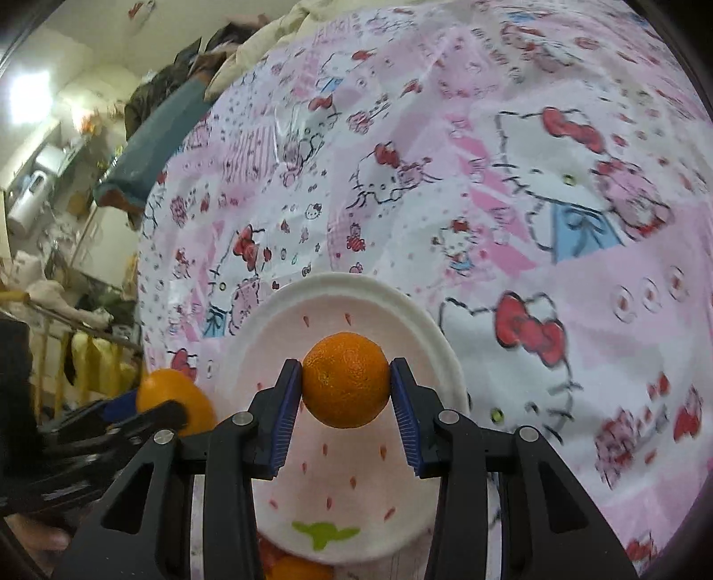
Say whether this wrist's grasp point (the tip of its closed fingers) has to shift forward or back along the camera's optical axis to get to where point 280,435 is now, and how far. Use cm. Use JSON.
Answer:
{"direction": "back", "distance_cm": 5.5}

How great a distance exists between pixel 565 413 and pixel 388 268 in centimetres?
14.3

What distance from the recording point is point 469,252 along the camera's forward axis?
15.3cm

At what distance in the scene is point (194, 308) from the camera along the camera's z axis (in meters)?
0.293

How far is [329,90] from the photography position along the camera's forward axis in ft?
0.959

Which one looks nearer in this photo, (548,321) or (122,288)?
(548,321)

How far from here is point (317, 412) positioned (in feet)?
0.357

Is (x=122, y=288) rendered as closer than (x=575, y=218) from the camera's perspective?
No

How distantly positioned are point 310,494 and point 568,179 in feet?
0.914

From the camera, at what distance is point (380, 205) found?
7.99 inches

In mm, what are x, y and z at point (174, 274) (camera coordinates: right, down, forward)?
(-241, -32, 331)

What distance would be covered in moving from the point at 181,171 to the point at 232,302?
0.283 meters

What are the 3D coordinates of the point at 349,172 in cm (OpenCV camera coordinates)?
(0.3, -10.5, 21.6)

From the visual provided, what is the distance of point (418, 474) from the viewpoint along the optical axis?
0.063 meters

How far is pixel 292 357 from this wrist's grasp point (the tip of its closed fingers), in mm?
95

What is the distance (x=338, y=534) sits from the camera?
125 millimetres

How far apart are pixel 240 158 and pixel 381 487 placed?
42.3cm

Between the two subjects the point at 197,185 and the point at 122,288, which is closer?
the point at 197,185

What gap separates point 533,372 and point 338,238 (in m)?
0.159

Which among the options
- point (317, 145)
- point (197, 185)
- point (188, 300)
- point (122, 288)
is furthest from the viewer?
point (122, 288)

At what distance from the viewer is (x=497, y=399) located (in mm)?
116

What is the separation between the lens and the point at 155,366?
359 mm

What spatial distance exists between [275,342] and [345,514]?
0.142 meters

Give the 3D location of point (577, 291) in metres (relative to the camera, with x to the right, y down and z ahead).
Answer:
(0.122, -0.003, 0.107)

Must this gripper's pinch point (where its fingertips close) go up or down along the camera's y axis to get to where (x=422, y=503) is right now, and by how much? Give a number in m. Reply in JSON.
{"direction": "down", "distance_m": 0.071}

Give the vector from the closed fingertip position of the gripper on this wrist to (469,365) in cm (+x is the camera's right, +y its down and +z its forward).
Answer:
(6.4, -0.1, 0.3)

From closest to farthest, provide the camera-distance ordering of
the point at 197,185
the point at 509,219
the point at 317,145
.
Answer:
the point at 509,219
the point at 317,145
the point at 197,185
